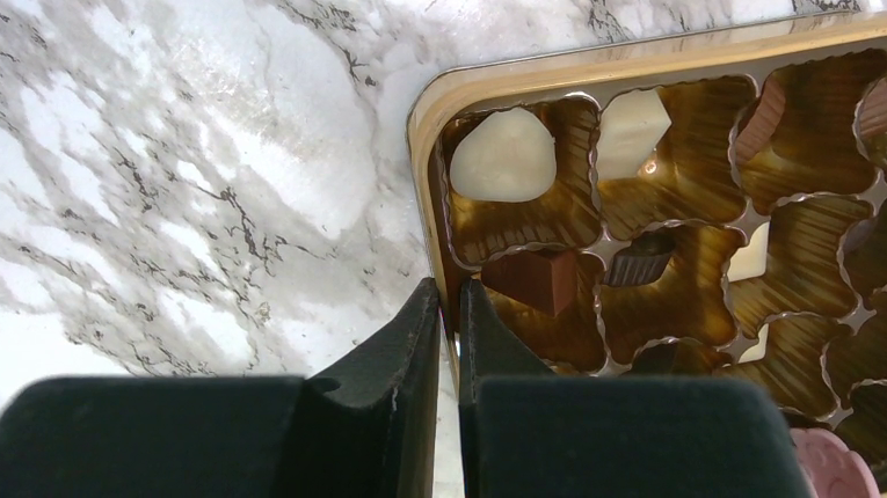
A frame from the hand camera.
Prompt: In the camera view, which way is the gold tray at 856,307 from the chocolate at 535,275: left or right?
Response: right

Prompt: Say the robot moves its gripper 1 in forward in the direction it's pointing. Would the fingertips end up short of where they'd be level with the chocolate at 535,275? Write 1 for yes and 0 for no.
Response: 0

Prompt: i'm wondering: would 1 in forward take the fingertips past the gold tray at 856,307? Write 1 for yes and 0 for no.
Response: 1

